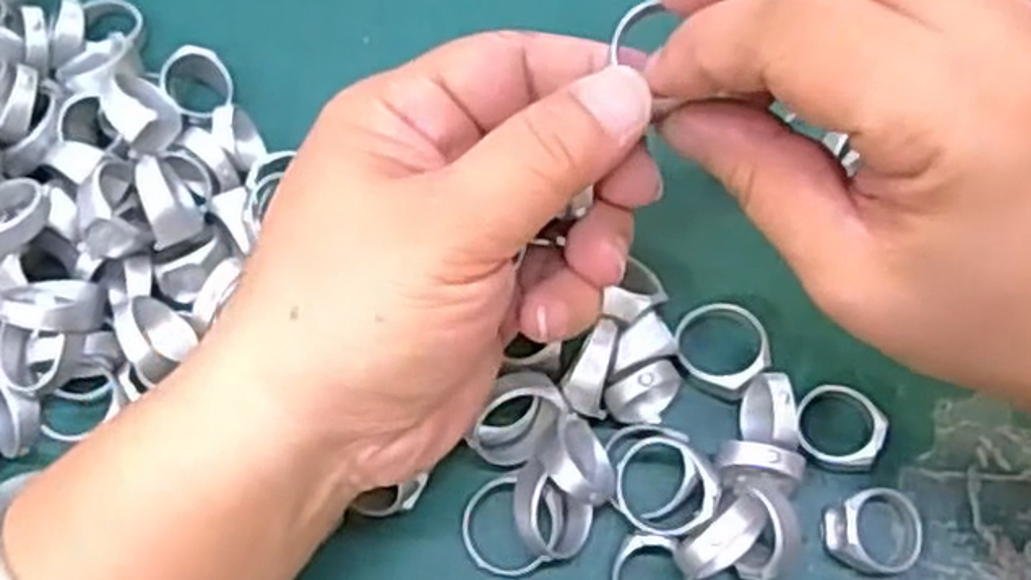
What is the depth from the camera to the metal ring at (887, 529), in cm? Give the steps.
Edges: (822, 532), (923, 532)
Actual span across the view: about 2.6 cm
Span in pixels = 923 - 822 = 101 px
Focal length: about 1050 px
Distance from the camera = focal length * actual span / span in pixels = 1050 * 2.6 / 101 = 27.0 cm
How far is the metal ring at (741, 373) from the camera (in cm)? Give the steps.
Edges: (725, 302), (726, 399)
Actual span across the view: about 2.7 cm
Span in pixels = sqrt((726 - 725)^2 + (399 - 302)^2) = 97 px
Distance from the camera = focal length * actual span / span in pixels = 1050 * 2.7 / 97 = 29.2 cm
